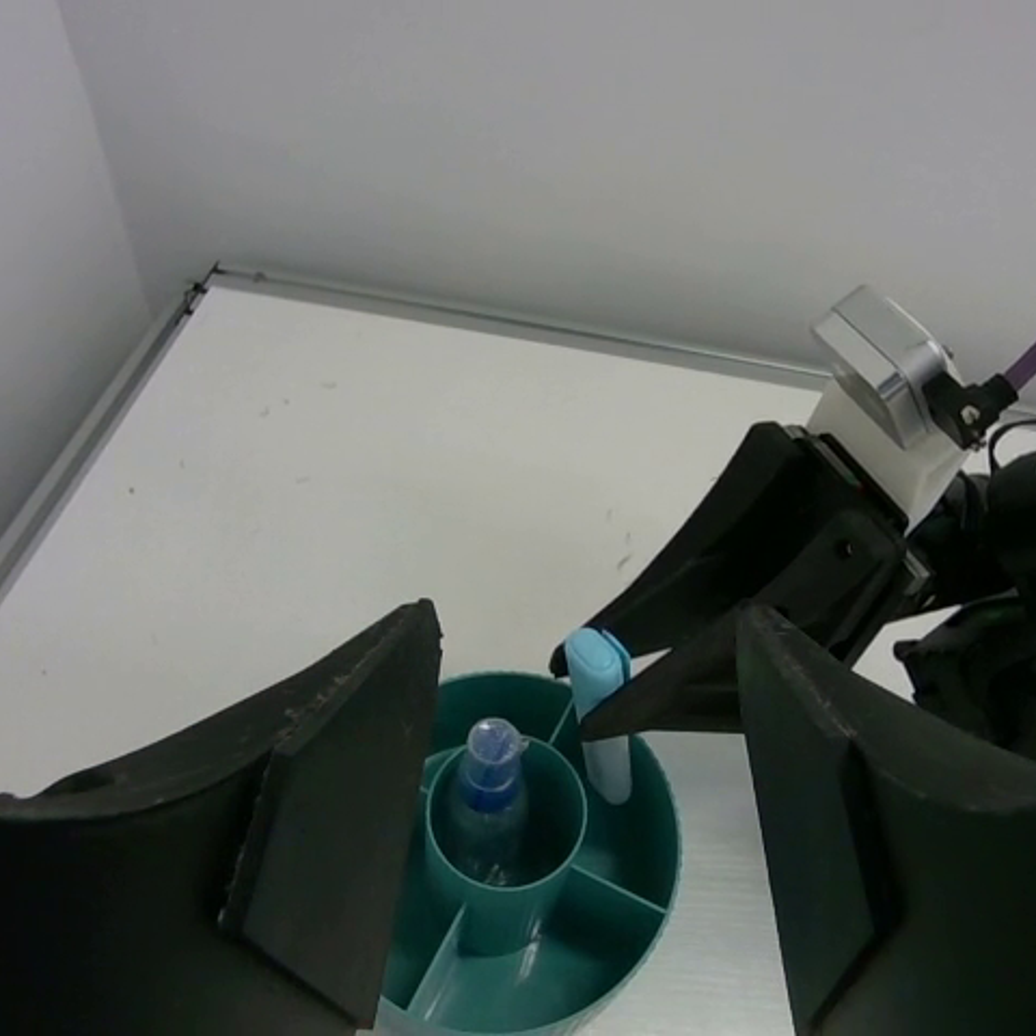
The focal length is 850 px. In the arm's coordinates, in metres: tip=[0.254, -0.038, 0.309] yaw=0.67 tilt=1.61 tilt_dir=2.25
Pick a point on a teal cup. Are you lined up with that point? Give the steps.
Teal cup: at (508, 916)
Spot straight below the gripper: (484, 1015)
Offset right in the picture ≈ 0.003 m
Offset up in the picture ≈ 0.020 m
Picture right, in the arm's axes = (cos(yaw), sin(yaw)) = (cos(0.67), sin(0.67)) = (0.784, 0.621)
Picture up, in the arm's axes = (-sin(yaw), cos(yaw)) = (-0.621, 0.784)
Move = offset right · picture right + offset up · picture up = 0.003 · (0.784, 0.621) + 0.020 · (-0.621, 0.784) = (-0.010, 0.018) m
Goal = tip + move = (0.254, -0.038) + (-0.010, 0.018) = (0.244, -0.020) m
Distance to move = √((-0.010)² + 0.018²) = 0.021 m
Lined up (within 0.02 m)? 0.021 ≥ 0.02, so no
